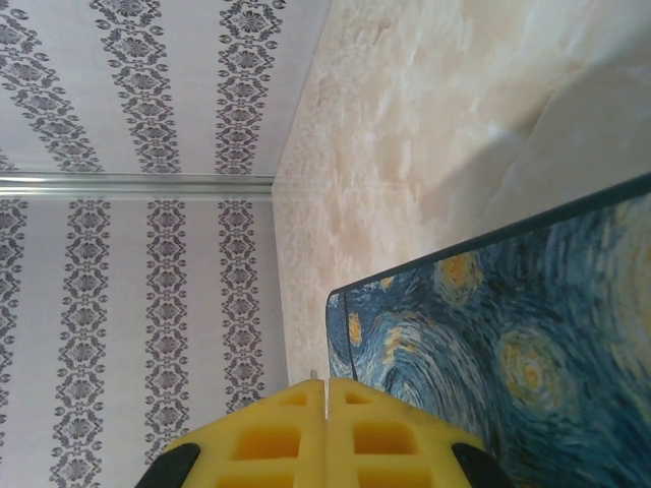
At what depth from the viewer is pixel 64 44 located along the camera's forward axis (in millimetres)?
463

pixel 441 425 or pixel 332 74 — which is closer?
pixel 441 425

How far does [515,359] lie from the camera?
8.0 centimetres

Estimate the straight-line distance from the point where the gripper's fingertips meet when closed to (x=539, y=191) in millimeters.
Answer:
121

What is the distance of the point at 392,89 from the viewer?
0.278 meters

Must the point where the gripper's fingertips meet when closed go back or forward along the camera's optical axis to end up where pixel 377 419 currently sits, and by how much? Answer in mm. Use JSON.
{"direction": "back", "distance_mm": 22}

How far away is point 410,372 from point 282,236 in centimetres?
58.6

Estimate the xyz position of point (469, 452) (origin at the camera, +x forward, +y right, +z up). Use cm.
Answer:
(6.1, 2.2, -3.1)

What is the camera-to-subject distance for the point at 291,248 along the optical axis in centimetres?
62.7

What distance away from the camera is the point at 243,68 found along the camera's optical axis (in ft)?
1.745

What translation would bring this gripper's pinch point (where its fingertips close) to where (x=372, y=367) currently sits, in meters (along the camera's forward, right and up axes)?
(0.044, 0.015, -0.006)

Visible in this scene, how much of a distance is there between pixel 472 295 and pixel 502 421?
27mm

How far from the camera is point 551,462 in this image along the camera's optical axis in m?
0.072

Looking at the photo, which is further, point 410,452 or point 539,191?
point 539,191

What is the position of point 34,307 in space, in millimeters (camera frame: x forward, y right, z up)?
(671, -494, -100)

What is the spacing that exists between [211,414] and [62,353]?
0.268m

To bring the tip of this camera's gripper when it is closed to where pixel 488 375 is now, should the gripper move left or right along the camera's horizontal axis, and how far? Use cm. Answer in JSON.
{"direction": "right", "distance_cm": 3.5}

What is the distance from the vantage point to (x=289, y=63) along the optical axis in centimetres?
52.9

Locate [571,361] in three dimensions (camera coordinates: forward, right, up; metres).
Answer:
(0.068, 0.042, -0.019)

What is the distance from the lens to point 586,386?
6.6cm

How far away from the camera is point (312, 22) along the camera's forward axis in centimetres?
46.7

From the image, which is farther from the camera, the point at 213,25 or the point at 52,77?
the point at 52,77

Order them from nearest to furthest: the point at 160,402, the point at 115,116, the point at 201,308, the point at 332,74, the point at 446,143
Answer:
the point at 446,143
the point at 332,74
the point at 115,116
the point at 160,402
the point at 201,308

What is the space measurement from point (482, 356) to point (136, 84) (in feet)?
1.931

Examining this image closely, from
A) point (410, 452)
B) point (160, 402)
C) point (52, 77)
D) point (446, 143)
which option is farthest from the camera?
point (160, 402)

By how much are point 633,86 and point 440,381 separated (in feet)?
0.356

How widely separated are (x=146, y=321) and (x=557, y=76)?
72.3 cm
